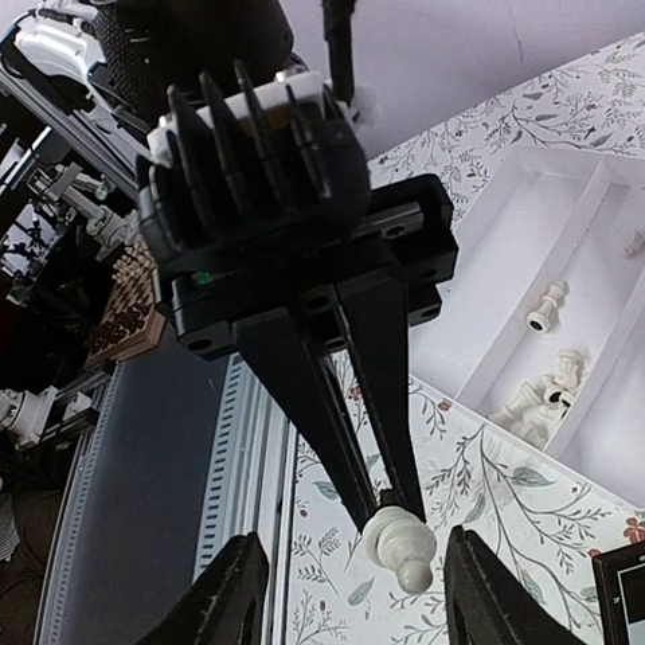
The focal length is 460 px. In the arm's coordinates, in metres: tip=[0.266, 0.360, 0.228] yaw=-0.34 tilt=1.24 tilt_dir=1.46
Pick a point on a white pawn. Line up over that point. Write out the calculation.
White pawn: at (399, 540)
Spot straight below the gripper: (394, 565)
Error right in the picture: about 0.001 m
Error up in the picture: about 0.007 m
Picture right, in the arm's axes = (cos(yaw), sin(yaw)) = (cos(-0.34), sin(-0.34)) = (0.943, -0.333)
Picture up, in the arm's axes = (-sin(yaw), cos(yaw)) = (0.333, 0.943)
Move = error right * picture right + error up * picture up = 0.001 * (0.943, -0.333) + 0.007 * (0.333, 0.943) = (0.003, 0.006) m
Goal = tip + move = (0.266, 0.360) + (0.003, 0.006) = (0.269, 0.366) m
Length of the move = sqrt(0.003^2 + 0.006^2) = 0.007 m
Already lined up (within 0.02 m)? 0.007 < 0.02, so yes
